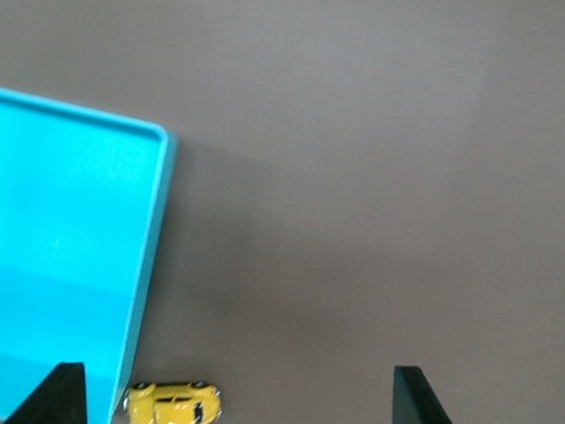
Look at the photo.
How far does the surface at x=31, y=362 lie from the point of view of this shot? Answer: Roughly 62.1 centimeters
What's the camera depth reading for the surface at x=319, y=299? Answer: Roughly 61.5 centimeters
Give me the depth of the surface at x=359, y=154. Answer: Roughly 58.7 centimeters
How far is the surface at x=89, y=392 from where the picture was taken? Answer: Roughly 60.6 centimeters
